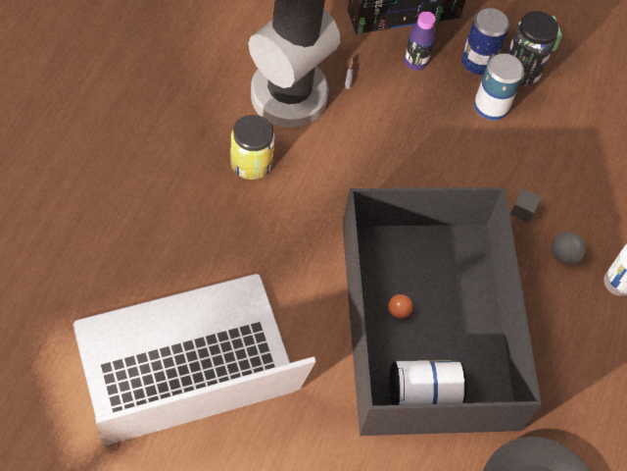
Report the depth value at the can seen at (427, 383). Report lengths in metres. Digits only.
1.69
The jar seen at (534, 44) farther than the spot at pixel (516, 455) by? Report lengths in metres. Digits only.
0.26
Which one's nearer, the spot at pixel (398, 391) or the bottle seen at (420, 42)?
spot at pixel (398, 391)
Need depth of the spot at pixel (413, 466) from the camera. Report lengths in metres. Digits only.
1.70
